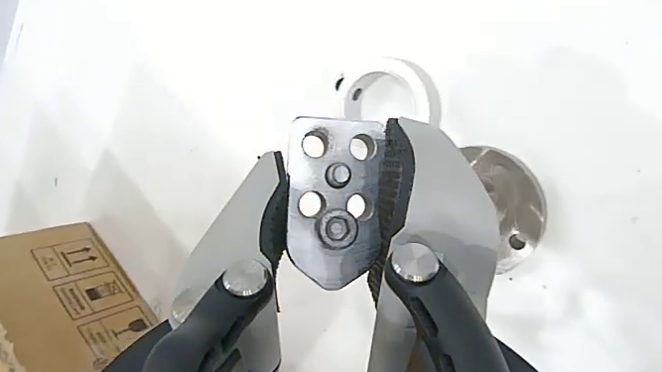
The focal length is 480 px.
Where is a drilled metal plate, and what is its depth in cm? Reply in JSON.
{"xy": [332, 203], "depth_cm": 11.3}
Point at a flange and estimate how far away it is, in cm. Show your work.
Location: (514, 215)
Edges: (495, 148), (529, 255)
Size in the image = sqrt((529 - 495)^2 + (255 - 148)^2) = 112 px
Actual size ≈ 4.8 cm
Distance from the camera = focal length * actual size / size in the image = 480 * 4.8 / 112 = 20.6 cm
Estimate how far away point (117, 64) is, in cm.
36.3
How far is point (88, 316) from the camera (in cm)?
32.5
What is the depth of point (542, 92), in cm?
19.0
